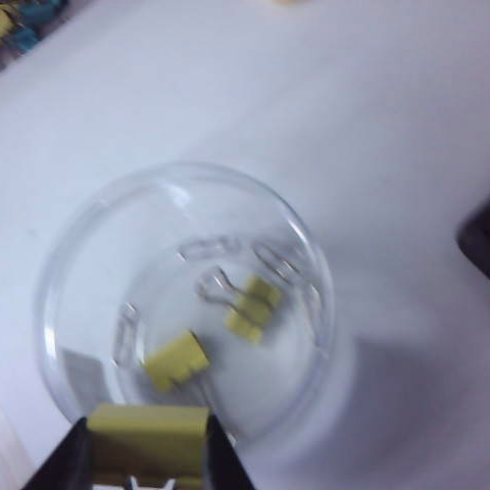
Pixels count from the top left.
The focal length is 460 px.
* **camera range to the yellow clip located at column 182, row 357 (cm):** 19.9
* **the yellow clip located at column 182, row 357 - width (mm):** 17
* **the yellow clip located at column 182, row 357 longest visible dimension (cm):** 2.5
